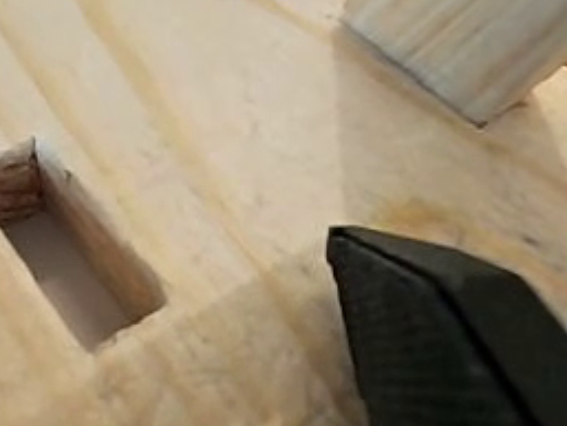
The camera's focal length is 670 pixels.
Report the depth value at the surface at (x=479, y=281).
7.7 centimetres
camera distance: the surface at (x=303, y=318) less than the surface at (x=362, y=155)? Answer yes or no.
Yes
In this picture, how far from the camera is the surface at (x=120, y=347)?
9.0 centimetres
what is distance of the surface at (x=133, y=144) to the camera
11.3 centimetres
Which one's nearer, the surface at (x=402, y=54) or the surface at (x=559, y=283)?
The surface at (x=559, y=283)
